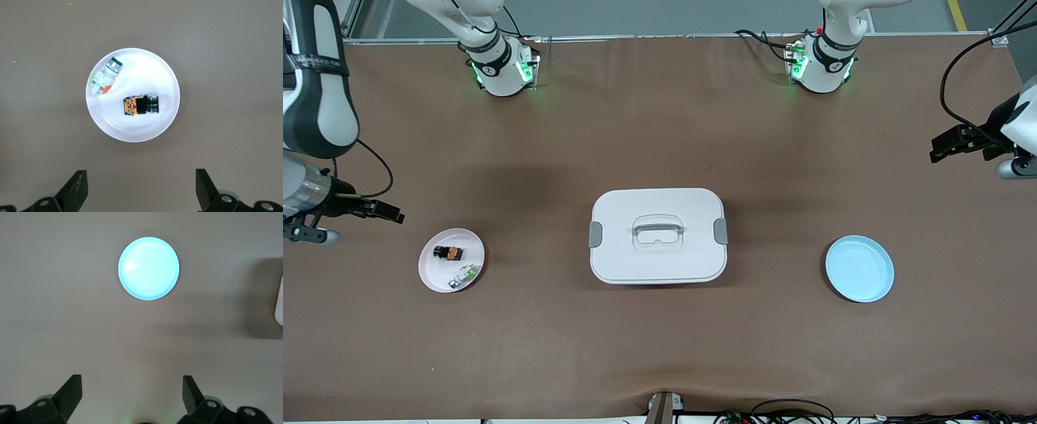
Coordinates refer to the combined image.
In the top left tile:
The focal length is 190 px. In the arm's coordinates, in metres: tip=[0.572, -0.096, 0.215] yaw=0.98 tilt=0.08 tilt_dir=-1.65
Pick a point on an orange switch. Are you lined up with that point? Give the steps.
Orange switch: at (140, 105)
Spot straight below the gripper: (154, 118)
Error right in the picture ~ -0.024 m
Error up in the picture ~ 0.031 m
Picture right, in the arm's axes = (cos(yaw), sin(yaw)) = (cos(0.98), sin(0.98)) = (0.557, 0.830)
Picture up, in the arm's axes = (-sin(yaw), cos(yaw)) = (-0.830, 0.557)
Move = error right * picture right + error up * picture up = -0.024 * (0.557, 0.830) + 0.031 * (-0.830, 0.557) = (-0.039, -0.003) m
Target = tip + move = (0.572, -0.096) + (-0.039, -0.003) = (0.533, -0.099) m
Length of the move = sqrt((-0.039)**2 + (-0.003)**2) = 0.039 m
Lined up (within 0.02 m)? 0.039 >= 0.02, so no
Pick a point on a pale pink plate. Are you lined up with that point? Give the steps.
Pale pink plate: at (143, 129)
Spot straight below the gripper: (154, 118)
Error right in the picture ~ -0.024 m
Error up in the picture ~ -0.024 m
Picture right, in the arm's axes = (cos(yaw), sin(yaw)) = (cos(0.98), sin(0.98)) = (0.557, 0.830)
Picture up, in the arm's axes = (-sin(yaw), cos(yaw)) = (-0.830, 0.557)
Move = error right * picture right + error up * picture up = -0.024 * (0.557, 0.830) + (-0.024) * (-0.830, 0.557) = (0.007, -0.033) m
Target = tip + move = (0.572, -0.096) + (0.007, -0.033) = (0.579, -0.129) m
Length of the move = sqrt(0.007**2 + (-0.033)**2) = 0.034 m
Lined up (within 0.02 m)? 0.034 >= 0.02, so no
